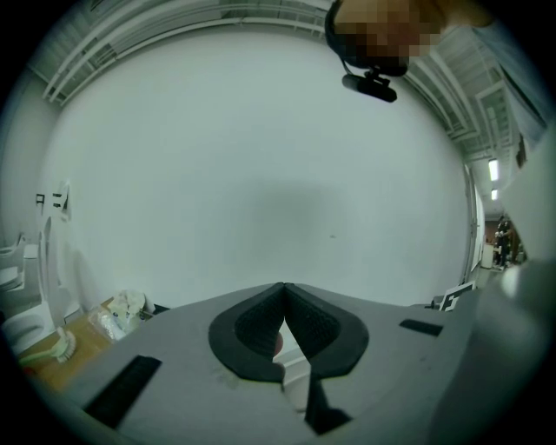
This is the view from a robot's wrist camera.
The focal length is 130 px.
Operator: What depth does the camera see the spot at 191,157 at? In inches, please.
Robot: 15.1
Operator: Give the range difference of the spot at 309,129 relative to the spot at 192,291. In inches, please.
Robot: 2.4
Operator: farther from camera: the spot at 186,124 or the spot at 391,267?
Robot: spot at 391,267
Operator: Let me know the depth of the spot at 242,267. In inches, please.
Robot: 15.9
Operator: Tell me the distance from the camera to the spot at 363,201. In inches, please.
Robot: 18.2
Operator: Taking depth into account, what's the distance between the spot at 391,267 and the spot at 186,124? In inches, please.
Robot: 42.1
